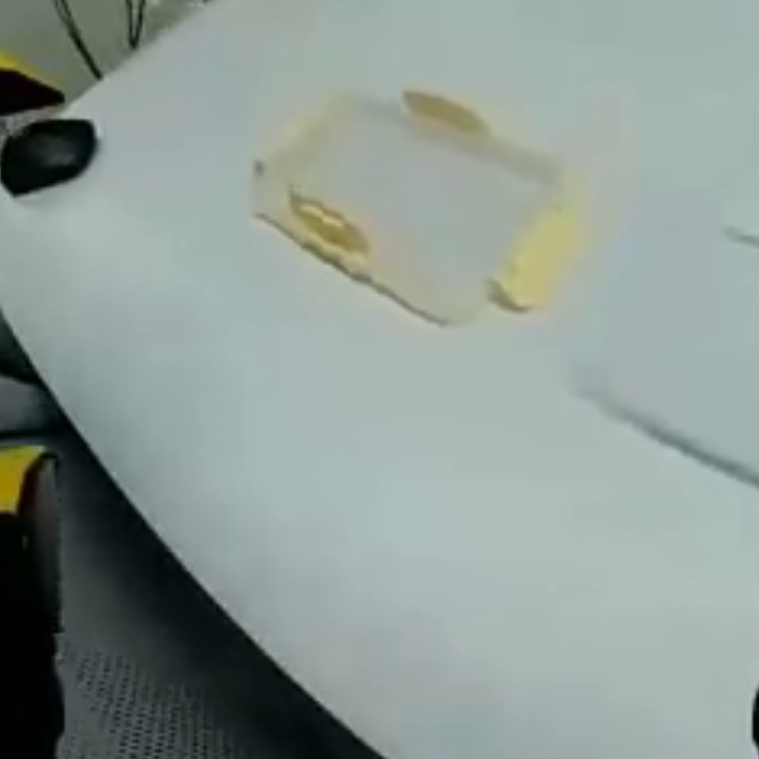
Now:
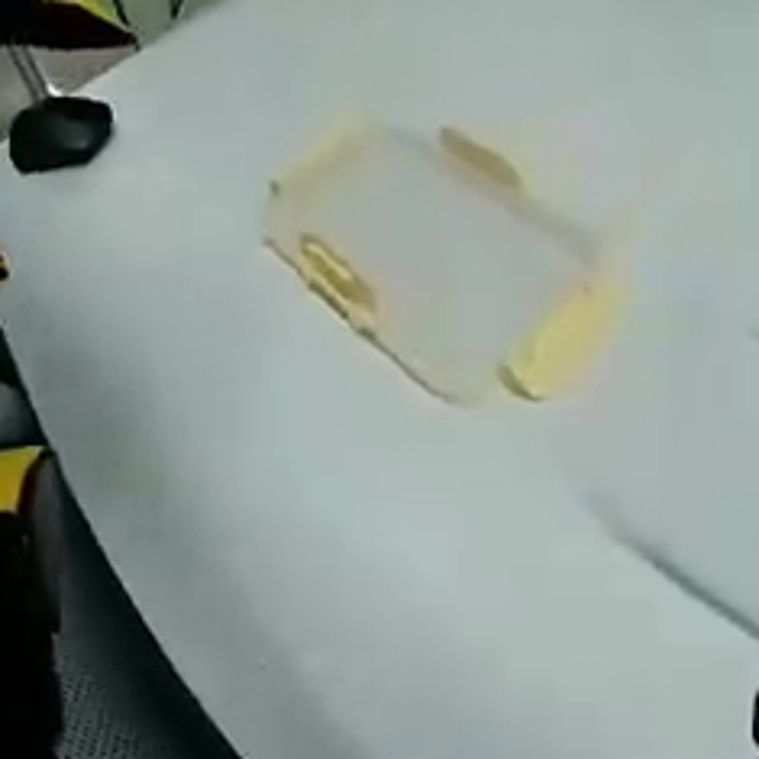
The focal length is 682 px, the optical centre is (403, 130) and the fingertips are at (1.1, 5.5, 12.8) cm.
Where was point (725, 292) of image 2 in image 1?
[684, 196]
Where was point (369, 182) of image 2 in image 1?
[347, 150]
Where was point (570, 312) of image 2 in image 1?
[545, 231]
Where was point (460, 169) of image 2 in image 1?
[427, 126]
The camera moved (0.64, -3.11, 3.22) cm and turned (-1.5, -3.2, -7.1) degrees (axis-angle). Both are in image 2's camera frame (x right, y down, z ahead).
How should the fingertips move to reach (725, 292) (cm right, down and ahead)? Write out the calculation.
In image 1: (684, 196)
Lens distortion: too large to triangulate
Estimated depth ~ 28.0 cm
Right of the camera ~ 14.7 cm
Down from the camera ~ 7.4 cm
Offset = (right, down, depth) - fingertips = (14.7, 7.4, 28.0) - (1.1, 5.5, 12.8) = (13.6, 1.9, 15.2) cm
Between the fingers? no
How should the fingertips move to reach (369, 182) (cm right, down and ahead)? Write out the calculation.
In image 1: (347, 150)
Lens distortion: small
With the camera's turn undone = (347, 150) rotated by (1.5, 3.2, 7.1) degrees = (384, 127)
Disparity in y = 127 - 182 = -55 px
Pixels from centre = 127 - 130 = -3 px
Depth = (focal length * move down - pixels from centre * move ahead) / disparity = (682 * (-3.11) - (-3) * 3.22) / (-55) = (-2121.02 - (-9.66)) / (-55) = -2111.36 / (-55) = 38.4 cm
Right of the camera = (x - centre x) * depth / focal length = (369 - 403) * 38.4 / 682 = -1.9 cm
Down from the camera = (y - centre y) * depth / focal length = (182 - 130) * 38.4 / 682 = 2.9 cm
Offset = (right, down, depth) - fingertips = (-1.9, 2.9, 38.4) - (1.1, 5.5, 12.8) = (-3.0, -2.6, 25.6) cm
Between the fingers? no
